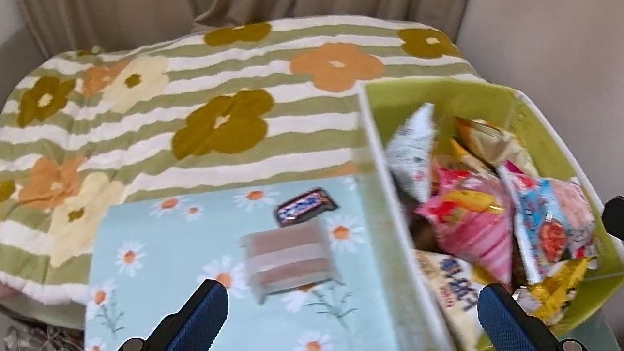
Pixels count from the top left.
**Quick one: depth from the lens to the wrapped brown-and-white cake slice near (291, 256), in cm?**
~30.5 cm

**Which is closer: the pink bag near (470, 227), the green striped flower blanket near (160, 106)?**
The pink bag

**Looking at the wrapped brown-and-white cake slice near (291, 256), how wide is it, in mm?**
~96 mm

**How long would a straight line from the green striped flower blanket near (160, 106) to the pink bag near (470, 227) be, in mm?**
~900 mm

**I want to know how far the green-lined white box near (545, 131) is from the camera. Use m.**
~0.336 m

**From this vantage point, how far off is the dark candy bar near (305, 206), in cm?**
~36.2 cm

